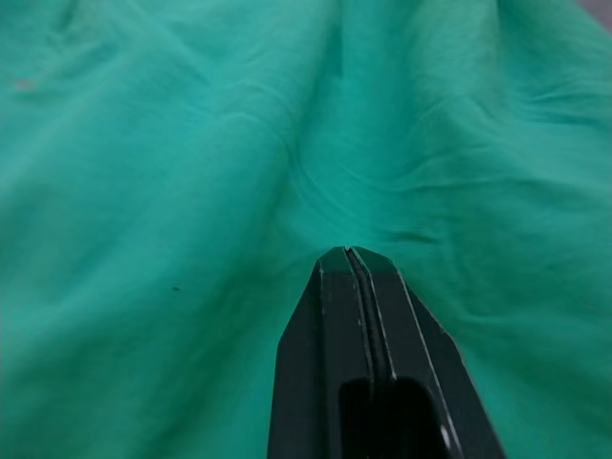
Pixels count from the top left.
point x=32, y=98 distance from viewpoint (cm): 11.7
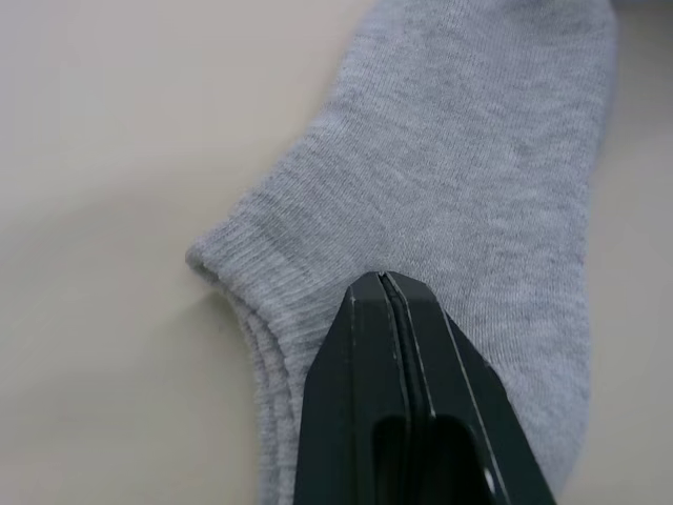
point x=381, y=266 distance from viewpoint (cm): 9.5
